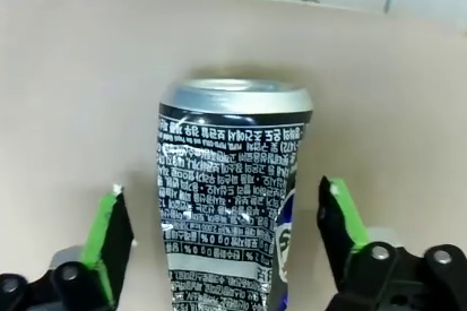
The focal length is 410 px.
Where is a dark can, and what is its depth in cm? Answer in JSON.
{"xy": [231, 132], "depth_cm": 12.3}
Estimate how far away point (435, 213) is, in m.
0.148
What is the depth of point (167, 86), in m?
0.166
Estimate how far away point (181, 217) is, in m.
0.131
